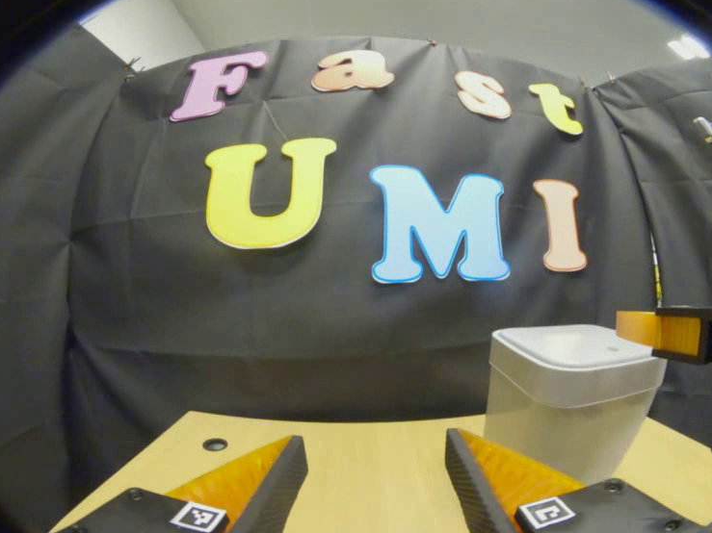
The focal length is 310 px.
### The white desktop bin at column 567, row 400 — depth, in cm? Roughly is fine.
That's 22 centimetres.

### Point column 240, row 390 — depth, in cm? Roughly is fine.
That's 67 centimetres.

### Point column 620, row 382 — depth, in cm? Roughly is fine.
That's 22 centimetres.

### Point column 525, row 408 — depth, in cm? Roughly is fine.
That's 28 centimetres.

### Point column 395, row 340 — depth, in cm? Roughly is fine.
That's 70 centimetres.

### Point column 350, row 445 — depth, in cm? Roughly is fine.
That's 52 centimetres.

